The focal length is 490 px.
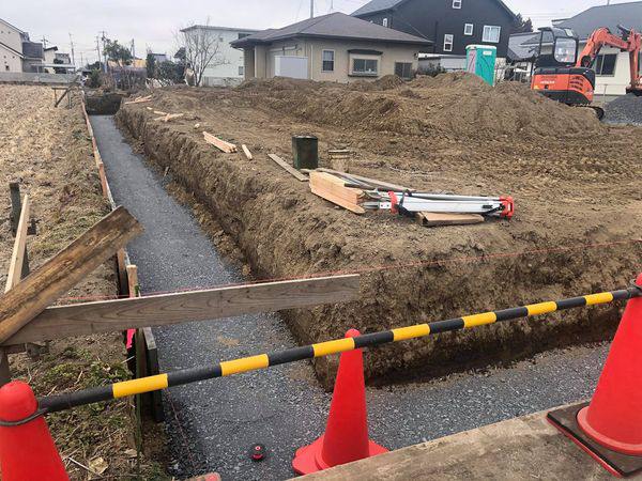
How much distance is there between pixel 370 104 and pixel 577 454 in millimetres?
14665

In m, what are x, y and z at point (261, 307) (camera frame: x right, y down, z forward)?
(-0.37, 0.42, 3.08)

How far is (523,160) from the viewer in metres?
11.8

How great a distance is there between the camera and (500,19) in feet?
134

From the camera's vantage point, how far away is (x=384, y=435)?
4473 mm

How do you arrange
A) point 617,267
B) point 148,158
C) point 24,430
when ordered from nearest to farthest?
point 24,430 → point 617,267 → point 148,158

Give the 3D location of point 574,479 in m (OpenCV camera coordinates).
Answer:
(1.57, 1.49, 3.05)

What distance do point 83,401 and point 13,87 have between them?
4177 cm

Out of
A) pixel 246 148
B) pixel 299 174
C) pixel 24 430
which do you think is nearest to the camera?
pixel 24 430

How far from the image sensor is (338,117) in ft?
56.5

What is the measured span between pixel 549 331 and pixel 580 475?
10.2ft

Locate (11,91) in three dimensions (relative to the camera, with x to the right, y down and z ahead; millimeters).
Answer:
(-20470, -9864, 32469)

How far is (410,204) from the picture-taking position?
6168 millimetres

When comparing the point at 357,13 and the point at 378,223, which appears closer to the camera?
the point at 378,223

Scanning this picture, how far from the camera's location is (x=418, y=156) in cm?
1205

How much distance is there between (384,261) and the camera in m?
5.27

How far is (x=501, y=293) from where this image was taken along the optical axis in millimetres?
5750

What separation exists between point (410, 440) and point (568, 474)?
5.18 ft

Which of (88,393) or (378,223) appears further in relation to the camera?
(378,223)

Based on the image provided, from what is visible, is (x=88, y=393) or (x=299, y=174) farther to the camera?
(x=299, y=174)

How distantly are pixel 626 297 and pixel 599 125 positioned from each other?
1579 cm

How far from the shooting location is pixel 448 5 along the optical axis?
39.3m

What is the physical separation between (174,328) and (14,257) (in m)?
2.42
